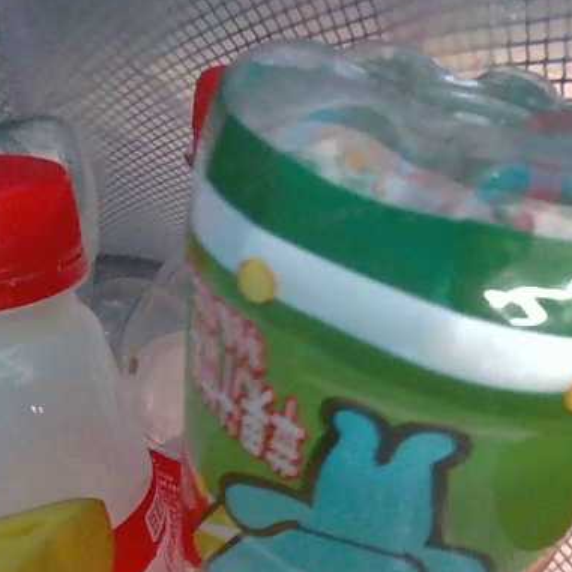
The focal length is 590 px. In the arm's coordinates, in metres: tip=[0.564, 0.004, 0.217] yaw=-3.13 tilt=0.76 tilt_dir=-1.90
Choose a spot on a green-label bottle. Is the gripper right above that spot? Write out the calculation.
Green-label bottle: pixel (451, 365)
Going straight down, the gripper lands at: (353, 533)
Error right in the picture: about -0.001 m
Error up in the picture: about 0.021 m
Picture right, in the arm's axes = (cos(yaw), sin(yaw)) = (cos(-3.13), sin(-3.13)) = (-1.000, -0.012)
Picture up, in the arm's axes = (-sin(yaw), cos(yaw)) = (0.012, -1.000)
Move = error right * picture right + error up * picture up = -0.001 * (-1.000, -0.012) + 0.021 * (0.012, -1.000) = (0.001, -0.021) m
Target = tip + move = (0.564, 0.004) + (0.001, -0.021) = (0.565, -0.017) m
Distance to move = sqrt(0.001^2 + (-0.021)^2) = 0.021 m
Lined up (within 0.02 m)? 0.021 >= 0.02, so no
